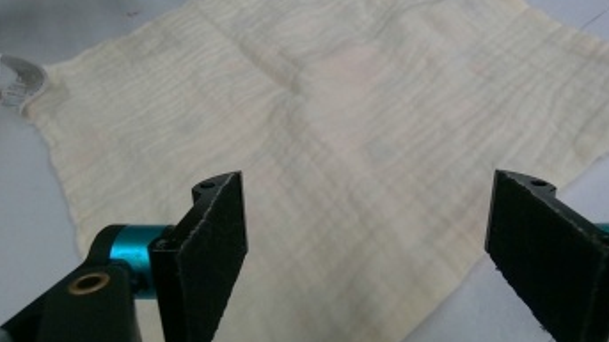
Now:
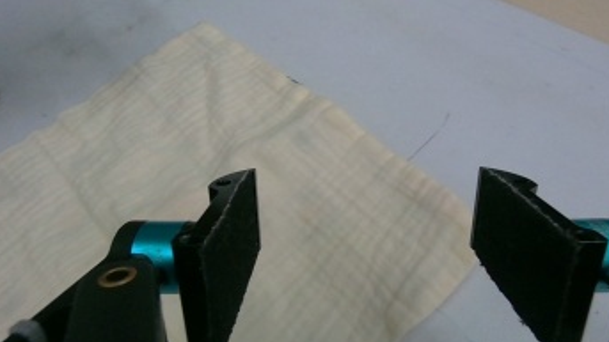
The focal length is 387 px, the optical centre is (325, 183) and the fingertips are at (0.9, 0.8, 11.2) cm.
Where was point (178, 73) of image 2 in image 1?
out of view
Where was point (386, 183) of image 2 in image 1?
[557, 46]
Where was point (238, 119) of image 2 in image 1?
out of view
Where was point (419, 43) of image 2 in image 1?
out of view
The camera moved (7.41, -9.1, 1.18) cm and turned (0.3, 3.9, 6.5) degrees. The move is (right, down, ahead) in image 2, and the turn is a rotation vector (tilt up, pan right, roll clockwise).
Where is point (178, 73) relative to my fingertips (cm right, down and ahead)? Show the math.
Match in image 1: out of view, so can't triangulate
Estimated depth ≈ 29.4 cm
Right of the camera = (x - centre x) · depth / focal length = (178 - 325) · 29.4 / 387 = -11.2 cm
Down from the camera = (y - centre y) · depth / focal length = (73 - 183) · 29.4 / 387 = -8.4 cm
Offset = (right, down, depth) - fingertips = (-11.2, -8.4, 29.4) - (0.9, 0.8, 11.2) = (-12.1, -9.2, 18.2) cm
Would the fingertips close on that exact spot? no
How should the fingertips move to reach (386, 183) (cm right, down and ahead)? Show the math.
Match in image 1: (557, 46)
Lens distortion: small
Corrected for the turn = (557, 46) rotated by (-0.3, -3.9, -6.5) degrees = (506, 30)
Disparity in y = 30 - 183 = -153 px
Pixels from centre = 30 - 183 = -153 px
Depth = (focal length · move down - pixels from centre · move ahead) / disparity = (387 · (-9.1) - (-153) · 1.18) / (-153) = (-3521.7 - (-180.54)) / (-153) = -3341.16 / (-153) = 21.8 cm
Right of the camera = (x - centre x) · depth / focal length = (386 - 325) · 21.8 / 387 = 3.4 cm
Down from the camera = (y - centre y) · depth / focal length = (183 - 183) · 21.8 / 387 = 0.0 cm
Offset = (right, down, depth) - fingertips = (3.4, 0.0, 21.8) - (0.9, 0.8, 11.2) = (2.5, -0.8, 10.6) cm
Would the fingertips close on that exact spot? no
